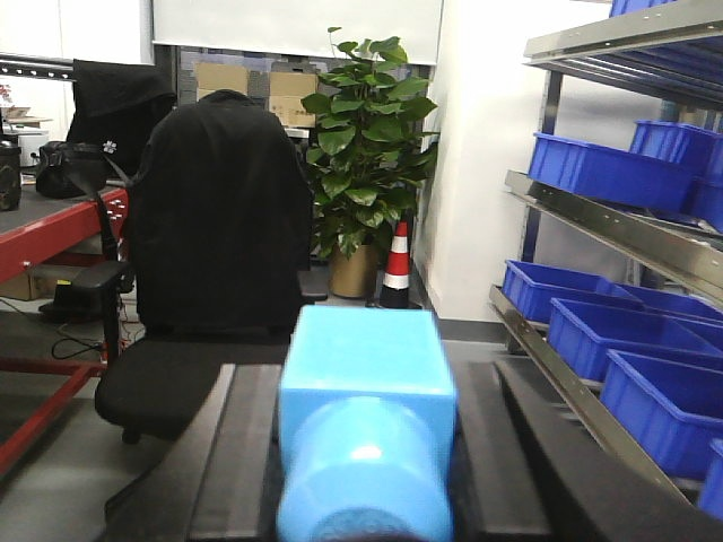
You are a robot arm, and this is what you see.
The distance from the camera to pixel column 384, row 203 comes out to 2.89 meters.
Relative to the camera, pixel column 360, row 291 is deeper than pixel column 354, row 472 by 3.06 meters.
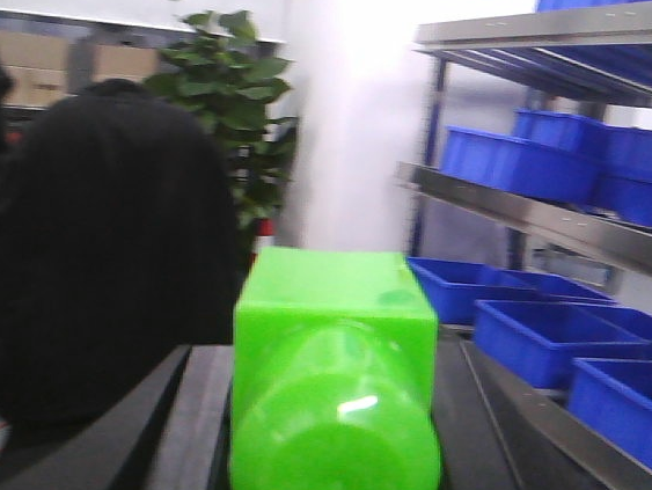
The distance from the camera to pixel column 31, row 394 comes out to 1.11 meters.
Relative to the camera, pixel column 577, row 402 is deeper than pixel column 206, row 372 by 1.18 meters.
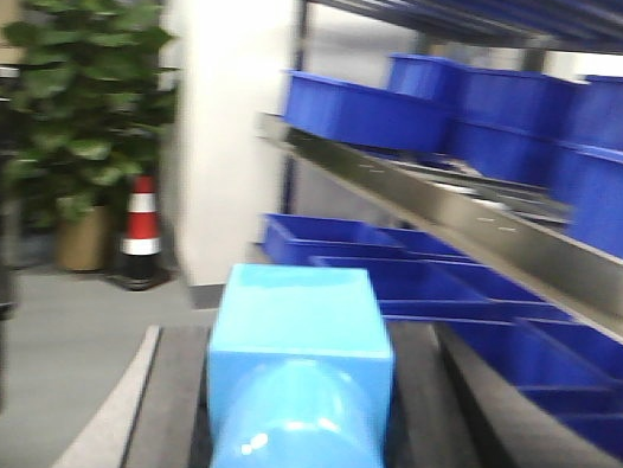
The distance from the camera to pixel column 91, row 271 comes out to 3.45 meters.
Relative to the camera, pixel column 227, row 222 is deeper than pixel column 155, row 467 by 2.76 meters.
